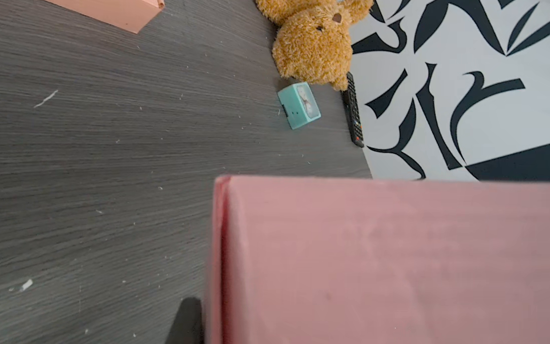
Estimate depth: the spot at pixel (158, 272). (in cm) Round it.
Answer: 26
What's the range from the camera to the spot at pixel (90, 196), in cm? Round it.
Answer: 23
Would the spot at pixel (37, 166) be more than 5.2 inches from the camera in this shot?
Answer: yes
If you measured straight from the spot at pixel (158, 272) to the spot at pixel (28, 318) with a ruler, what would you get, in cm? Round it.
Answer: 10
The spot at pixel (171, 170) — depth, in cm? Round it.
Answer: 30
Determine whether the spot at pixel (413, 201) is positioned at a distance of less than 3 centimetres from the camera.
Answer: no
